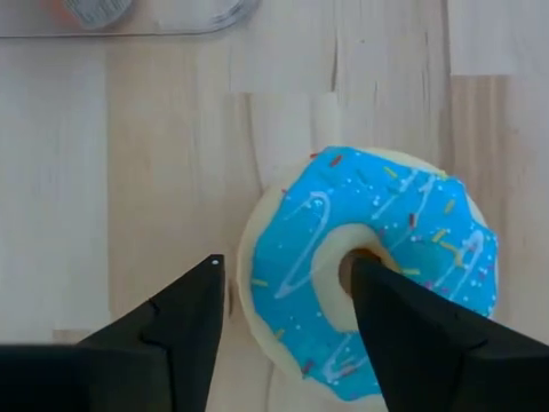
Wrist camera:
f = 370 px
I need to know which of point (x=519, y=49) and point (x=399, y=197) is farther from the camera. The farther one is point (x=519, y=49).
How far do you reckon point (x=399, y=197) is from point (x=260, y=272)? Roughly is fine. ~0.05 m
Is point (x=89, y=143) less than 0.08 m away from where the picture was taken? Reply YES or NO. NO.
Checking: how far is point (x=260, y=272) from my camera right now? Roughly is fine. Somewhere near 0.11 m.
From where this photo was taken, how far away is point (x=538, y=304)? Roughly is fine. It's roughly 0.15 m from the lens.
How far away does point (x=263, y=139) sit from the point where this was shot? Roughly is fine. That's 0.14 m.
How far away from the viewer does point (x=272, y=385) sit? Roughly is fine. Its depth is about 0.14 m.
